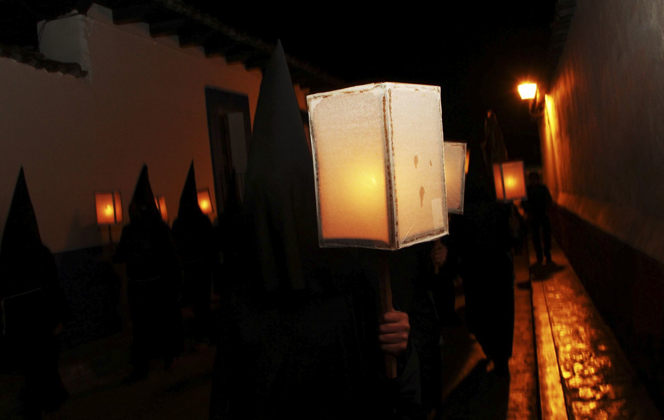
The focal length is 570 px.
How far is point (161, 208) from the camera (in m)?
8.078
